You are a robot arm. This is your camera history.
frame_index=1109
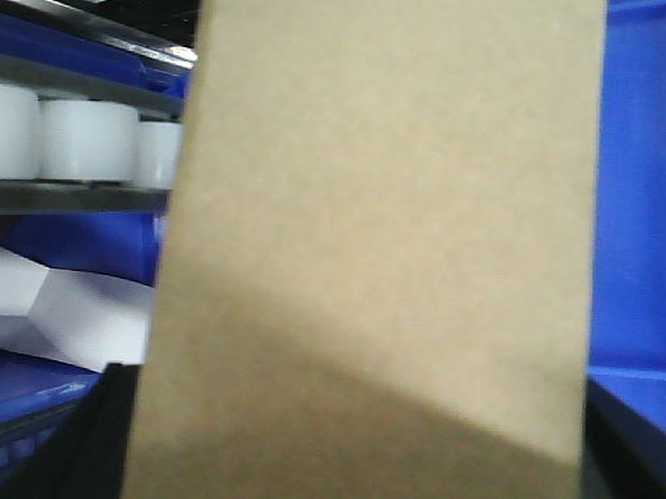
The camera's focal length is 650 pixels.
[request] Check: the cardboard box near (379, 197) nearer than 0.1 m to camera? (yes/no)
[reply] yes
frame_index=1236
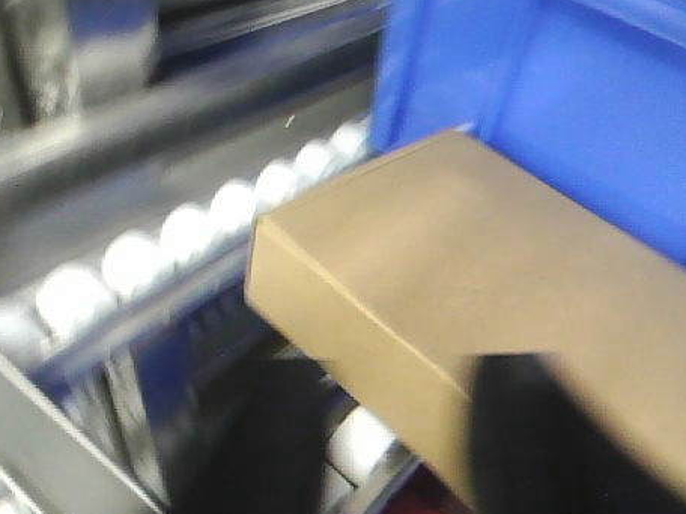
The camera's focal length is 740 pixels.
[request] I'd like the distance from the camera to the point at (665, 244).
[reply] 0.378 m
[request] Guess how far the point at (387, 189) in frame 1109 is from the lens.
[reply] 0.080 m
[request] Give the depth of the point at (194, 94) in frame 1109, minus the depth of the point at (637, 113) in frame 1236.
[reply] -0.273 m
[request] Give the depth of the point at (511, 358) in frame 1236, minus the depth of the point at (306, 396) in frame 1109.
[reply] 0.039 m
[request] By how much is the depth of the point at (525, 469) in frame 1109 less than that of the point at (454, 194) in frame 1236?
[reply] 0.305 m
